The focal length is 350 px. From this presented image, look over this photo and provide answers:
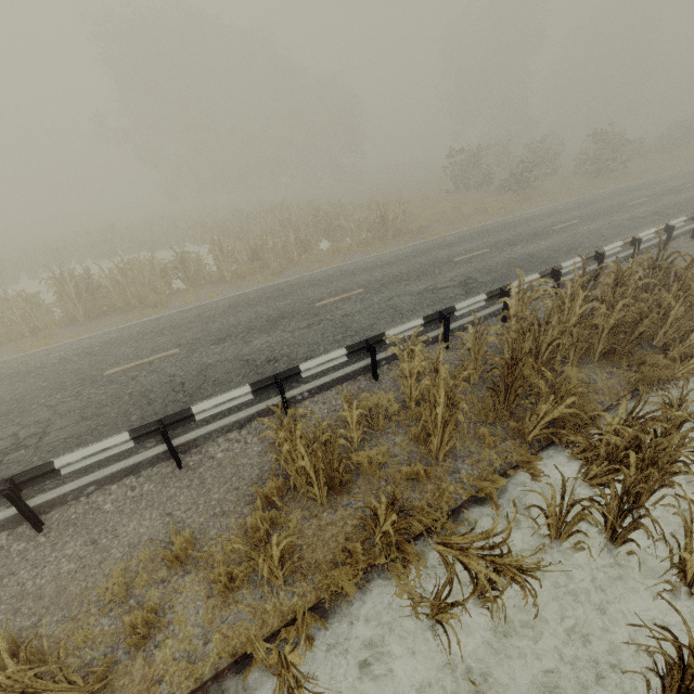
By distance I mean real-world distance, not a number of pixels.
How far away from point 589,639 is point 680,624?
1.07m

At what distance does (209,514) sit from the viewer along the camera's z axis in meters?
5.11

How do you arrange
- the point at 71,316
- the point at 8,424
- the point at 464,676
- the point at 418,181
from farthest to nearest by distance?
the point at 418,181 > the point at 71,316 > the point at 8,424 > the point at 464,676

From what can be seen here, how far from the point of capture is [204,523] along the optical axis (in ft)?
16.4

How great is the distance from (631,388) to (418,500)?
493 centimetres

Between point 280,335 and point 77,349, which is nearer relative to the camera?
point 280,335

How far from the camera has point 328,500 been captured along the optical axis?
5074mm

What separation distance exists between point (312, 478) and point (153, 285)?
1370 centimetres

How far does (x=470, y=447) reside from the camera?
5.64 meters

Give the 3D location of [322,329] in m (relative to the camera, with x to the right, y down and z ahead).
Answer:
(-0.66, -0.48, 9.38)

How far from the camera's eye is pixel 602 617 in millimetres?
4152

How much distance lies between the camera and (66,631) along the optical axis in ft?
13.1

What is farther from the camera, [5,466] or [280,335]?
[280,335]

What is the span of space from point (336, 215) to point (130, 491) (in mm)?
18709

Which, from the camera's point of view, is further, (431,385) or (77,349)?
(77,349)

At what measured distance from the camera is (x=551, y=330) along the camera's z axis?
6.26 metres

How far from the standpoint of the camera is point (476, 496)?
201 inches

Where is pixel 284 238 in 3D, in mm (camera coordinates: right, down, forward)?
(-2959, -5172, 16469)

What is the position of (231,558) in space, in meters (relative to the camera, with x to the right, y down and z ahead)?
(-1.50, 2.74, 4.49)

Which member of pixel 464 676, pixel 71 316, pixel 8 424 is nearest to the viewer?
pixel 464 676
